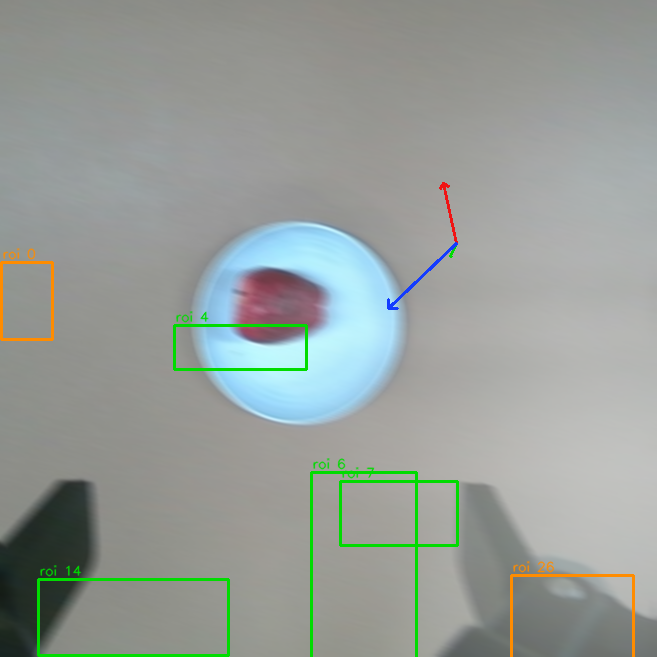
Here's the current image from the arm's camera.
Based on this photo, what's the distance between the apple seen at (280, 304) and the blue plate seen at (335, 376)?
10.9 centimetres

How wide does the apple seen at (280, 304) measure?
8.2 centimetres

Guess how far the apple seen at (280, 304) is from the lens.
56.6 centimetres

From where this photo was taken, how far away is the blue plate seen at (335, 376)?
62.6 centimetres

